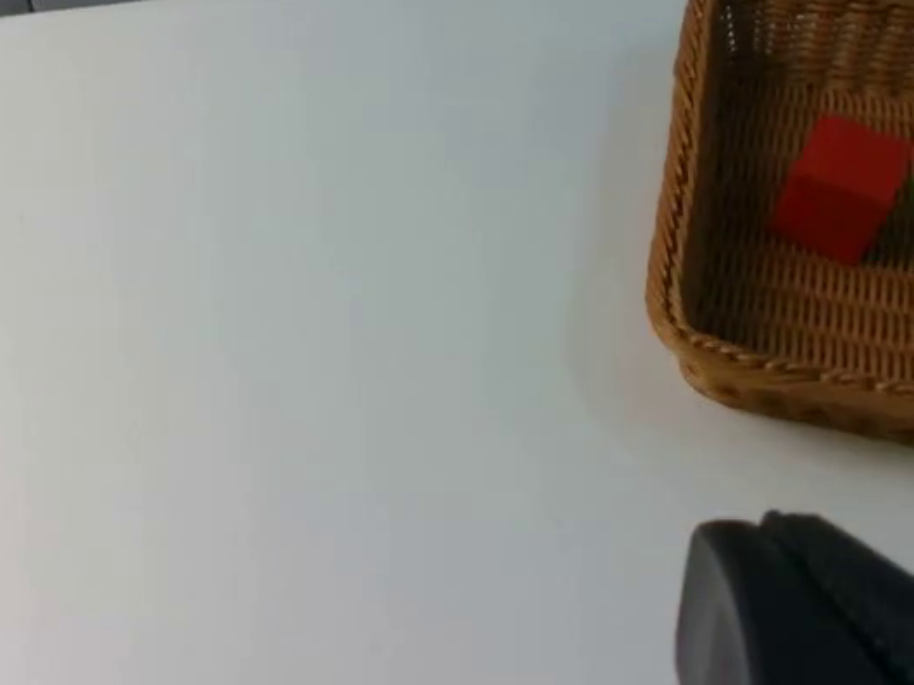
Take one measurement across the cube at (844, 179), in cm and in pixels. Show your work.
Real size ≈ 6.9 cm
Edge pixels: (811, 253), (868, 129)
Apparent size = √((868 - 811)² + (253 - 129)²) = 136 px
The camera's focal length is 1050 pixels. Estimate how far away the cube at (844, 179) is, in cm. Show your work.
Depth = focal length × real size / apparent size = 1050 × 6.9 / 136 = 53.3 cm
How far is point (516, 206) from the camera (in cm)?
59.9
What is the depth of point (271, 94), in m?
0.657
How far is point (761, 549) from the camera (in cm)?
10.7
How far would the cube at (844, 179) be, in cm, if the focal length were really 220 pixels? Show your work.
Depth = focal length × real size / apparent size = 220 × 6.9 / 136 = 11.2 cm
